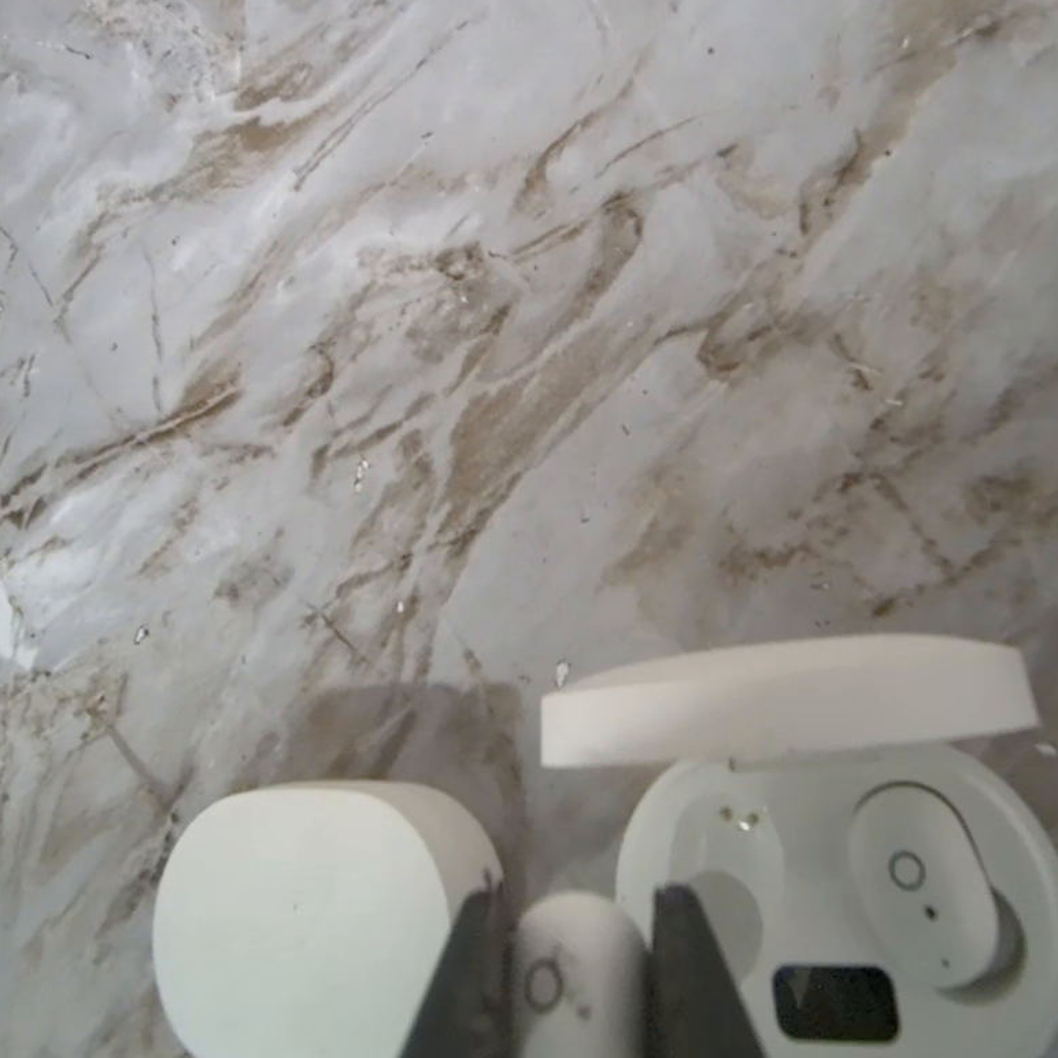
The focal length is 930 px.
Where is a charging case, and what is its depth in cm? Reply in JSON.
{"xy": [787, 727], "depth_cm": 9.5}
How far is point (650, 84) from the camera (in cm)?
18.3
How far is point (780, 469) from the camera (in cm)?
15.5
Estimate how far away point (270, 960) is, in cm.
14.6
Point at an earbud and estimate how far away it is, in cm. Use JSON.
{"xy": [924, 892], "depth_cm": 11.3}
